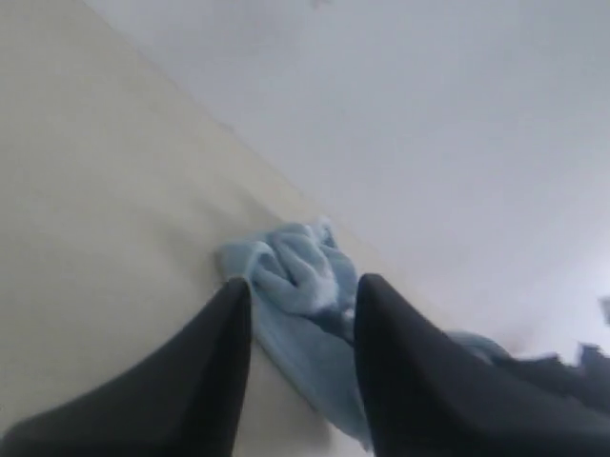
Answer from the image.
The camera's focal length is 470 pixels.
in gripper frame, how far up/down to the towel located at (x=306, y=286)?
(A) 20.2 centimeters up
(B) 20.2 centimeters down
B
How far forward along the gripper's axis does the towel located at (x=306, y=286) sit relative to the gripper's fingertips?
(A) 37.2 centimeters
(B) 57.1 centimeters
A
